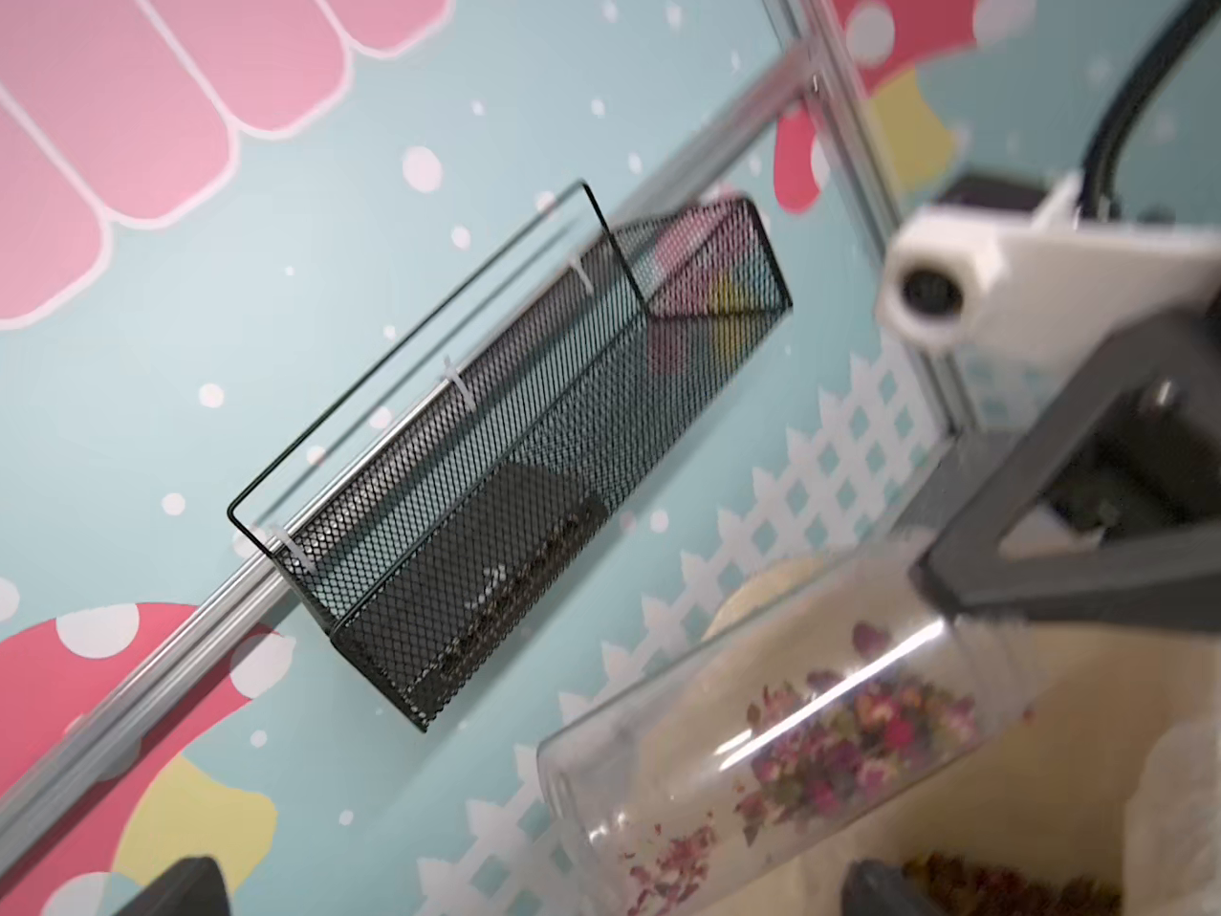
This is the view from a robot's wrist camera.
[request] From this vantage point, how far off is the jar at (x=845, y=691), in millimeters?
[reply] 152 millimeters
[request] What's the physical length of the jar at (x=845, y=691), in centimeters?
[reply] 10.7 centimeters
